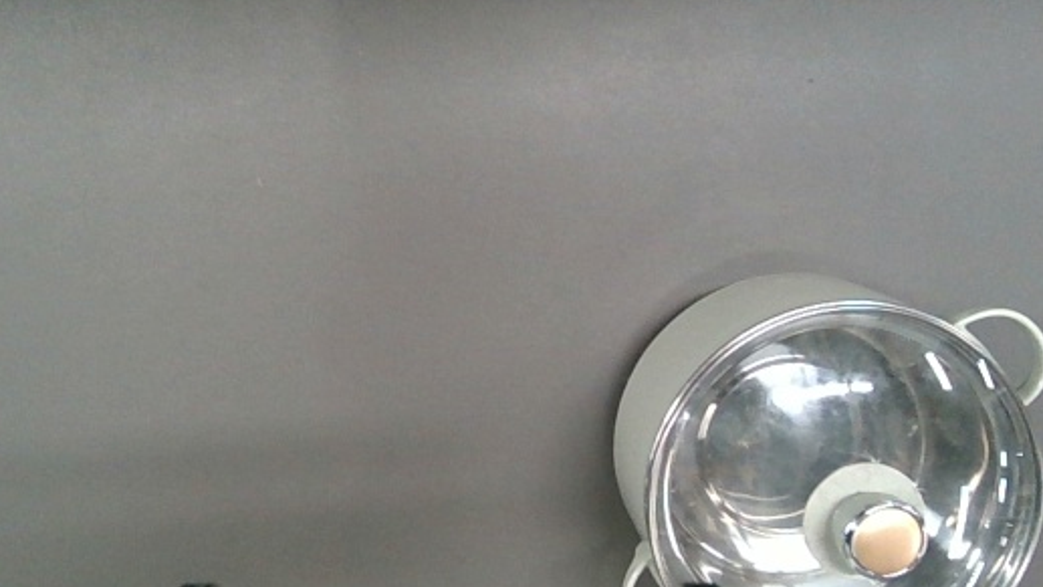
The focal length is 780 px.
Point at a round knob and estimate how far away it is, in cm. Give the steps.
Pixel: (888, 535)
Edges: (846, 541), (924, 541)
Apparent size = 924 − 846 = 78 px
Actual size ≈ 4.3 cm
Depth = focal length × actual size ÷ apparent size = 780 × 4.3 ÷ 78 = 43.0 cm
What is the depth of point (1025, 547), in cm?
49.0
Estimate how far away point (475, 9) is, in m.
0.545
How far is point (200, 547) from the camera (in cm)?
61.9
